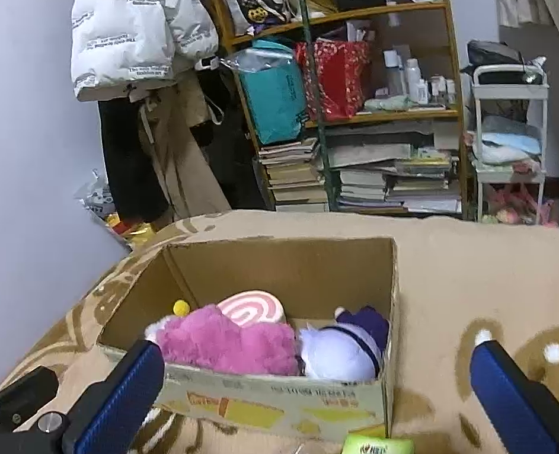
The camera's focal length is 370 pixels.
estimated depth of the spot at [437, 82] ... 999mm
the spot at [78, 202] distance to camera ... 1232mm
farther one between the spot at [268, 140] and the spot at [528, 135] ... the spot at [268, 140]
more distant: the spot at [190, 296] or the spot at [469, 73] ... the spot at [469, 73]
